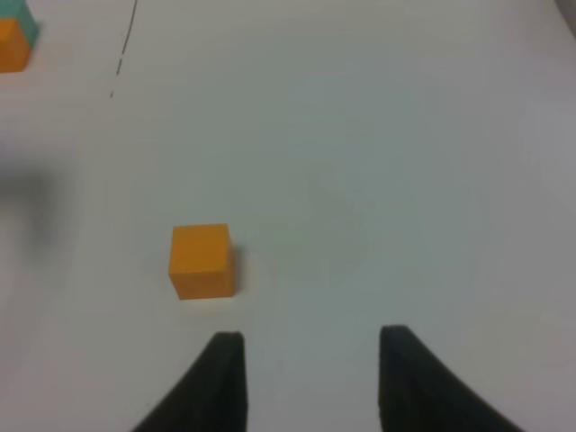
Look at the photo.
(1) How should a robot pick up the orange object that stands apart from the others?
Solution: Grip it gently by two opposite sides and lift it straight up.
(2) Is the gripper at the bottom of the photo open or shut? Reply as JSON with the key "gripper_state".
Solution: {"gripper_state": "open"}
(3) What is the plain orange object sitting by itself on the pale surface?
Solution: A small cube or block
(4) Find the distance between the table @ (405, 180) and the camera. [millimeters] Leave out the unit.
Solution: 464
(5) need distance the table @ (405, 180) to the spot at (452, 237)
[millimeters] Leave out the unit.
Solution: 68
